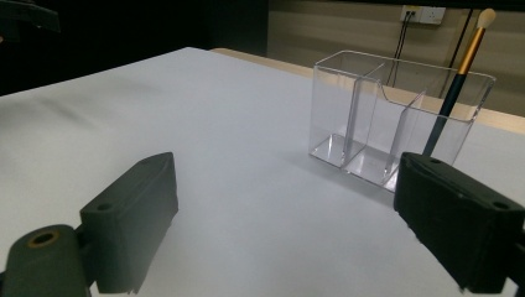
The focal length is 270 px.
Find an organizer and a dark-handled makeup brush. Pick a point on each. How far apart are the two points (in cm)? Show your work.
Organizer: at (378, 94), depth ≈ 21.0 cm
Dark-handled makeup brush: at (487, 15), depth ≈ 19.9 cm
Difference across the image ≈ 9.5 cm
Depth difference = 21.0 - 19.9 = 1.1 cm
Distance = sqrt(difference across the image^2 + depth difference^2) = sqrt(9.5^2 + 1.1^2) = 9.6 cm
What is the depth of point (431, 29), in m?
1.249
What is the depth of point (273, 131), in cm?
33.7
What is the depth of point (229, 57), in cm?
59.8
